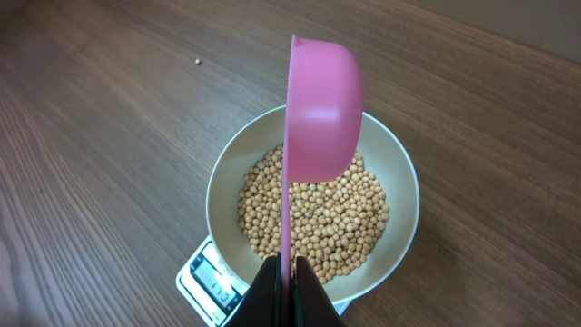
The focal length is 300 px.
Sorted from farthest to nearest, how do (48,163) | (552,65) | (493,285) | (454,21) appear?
(48,163)
(454,21)
(552,65)
(493,285)

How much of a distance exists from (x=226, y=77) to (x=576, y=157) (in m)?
0.428

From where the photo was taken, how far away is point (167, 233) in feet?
1.155

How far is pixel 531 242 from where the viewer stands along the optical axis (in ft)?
0.907

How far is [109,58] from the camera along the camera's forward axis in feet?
1.665

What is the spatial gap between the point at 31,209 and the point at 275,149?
37.0cm

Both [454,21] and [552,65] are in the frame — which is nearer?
[552,65]

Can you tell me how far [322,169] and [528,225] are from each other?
272 mm

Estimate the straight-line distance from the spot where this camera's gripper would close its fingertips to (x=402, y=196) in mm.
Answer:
171

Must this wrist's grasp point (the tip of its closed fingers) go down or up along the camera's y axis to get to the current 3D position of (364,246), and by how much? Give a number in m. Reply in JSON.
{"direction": "down", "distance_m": 0.037}

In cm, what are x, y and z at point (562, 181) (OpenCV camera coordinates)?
(27.6, 1.8, 29.3)

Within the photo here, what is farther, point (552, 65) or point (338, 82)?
point (552, 65)

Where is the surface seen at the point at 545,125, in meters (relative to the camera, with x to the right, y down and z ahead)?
(0.281, -0.041, 0.318)

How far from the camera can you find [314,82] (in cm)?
11.9

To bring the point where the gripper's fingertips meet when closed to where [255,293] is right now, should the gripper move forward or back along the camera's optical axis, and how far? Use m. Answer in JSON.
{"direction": "back", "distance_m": 0.027}

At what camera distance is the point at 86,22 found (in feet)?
1.857

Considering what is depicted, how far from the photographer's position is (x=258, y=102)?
1.332 feet

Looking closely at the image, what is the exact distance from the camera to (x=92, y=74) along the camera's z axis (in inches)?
19.67

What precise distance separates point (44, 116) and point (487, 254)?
0.645m

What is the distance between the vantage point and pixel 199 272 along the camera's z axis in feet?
1.018

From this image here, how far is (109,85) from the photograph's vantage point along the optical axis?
0.478m

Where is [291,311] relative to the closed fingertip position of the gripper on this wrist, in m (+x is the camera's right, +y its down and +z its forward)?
(0.001, 0.003, -0.020)

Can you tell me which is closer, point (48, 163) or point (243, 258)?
point (243, 258)

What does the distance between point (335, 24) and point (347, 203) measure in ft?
0.963

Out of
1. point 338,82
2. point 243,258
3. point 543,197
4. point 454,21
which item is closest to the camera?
point 338,82

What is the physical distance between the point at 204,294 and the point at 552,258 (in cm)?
33.3

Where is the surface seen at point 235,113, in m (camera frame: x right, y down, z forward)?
(-0.071, -0.067, 0.405)
